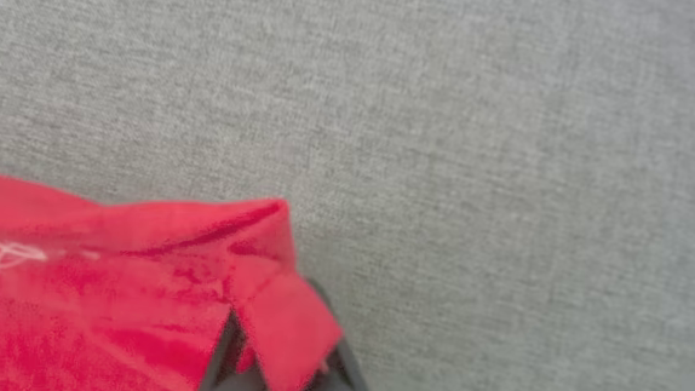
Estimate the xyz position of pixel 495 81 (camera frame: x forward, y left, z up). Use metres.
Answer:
(0.188, -0.043, 0.033)

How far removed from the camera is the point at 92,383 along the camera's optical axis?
143 mm

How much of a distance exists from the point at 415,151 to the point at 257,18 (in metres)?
0.062

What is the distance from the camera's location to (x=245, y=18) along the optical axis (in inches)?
7.14

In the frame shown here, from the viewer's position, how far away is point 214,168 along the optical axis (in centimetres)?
16.6

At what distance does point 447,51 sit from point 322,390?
0.136 m

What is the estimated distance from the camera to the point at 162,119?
6.61 inches

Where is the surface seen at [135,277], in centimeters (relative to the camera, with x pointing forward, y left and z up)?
(14.5, 5.4, -2.1)

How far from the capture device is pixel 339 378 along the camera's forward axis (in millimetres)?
77

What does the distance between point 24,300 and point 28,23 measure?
0.083m

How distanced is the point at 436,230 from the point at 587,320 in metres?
0.048

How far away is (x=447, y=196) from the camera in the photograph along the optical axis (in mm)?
174

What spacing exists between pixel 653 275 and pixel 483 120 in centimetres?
6.5

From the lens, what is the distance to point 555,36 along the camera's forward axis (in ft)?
0.642

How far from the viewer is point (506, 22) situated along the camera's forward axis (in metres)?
0.195

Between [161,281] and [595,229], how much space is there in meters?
0.122

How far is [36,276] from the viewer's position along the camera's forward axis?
14.5 centimetres

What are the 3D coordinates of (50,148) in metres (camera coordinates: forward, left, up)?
(0.161, 0.084, 0.014)
